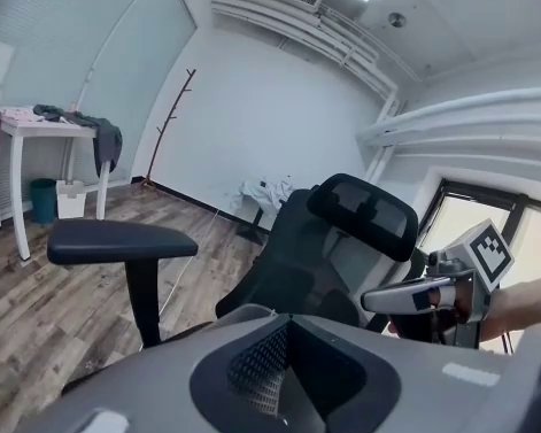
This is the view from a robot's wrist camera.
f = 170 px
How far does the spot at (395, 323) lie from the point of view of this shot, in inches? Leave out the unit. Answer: 6.5
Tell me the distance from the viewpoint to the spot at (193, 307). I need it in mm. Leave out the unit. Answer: 967
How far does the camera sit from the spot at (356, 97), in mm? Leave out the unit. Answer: 2182
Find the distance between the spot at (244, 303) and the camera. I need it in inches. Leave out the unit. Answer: 18.6
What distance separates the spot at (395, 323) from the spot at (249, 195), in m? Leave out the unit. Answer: 1.838
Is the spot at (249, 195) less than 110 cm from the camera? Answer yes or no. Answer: No
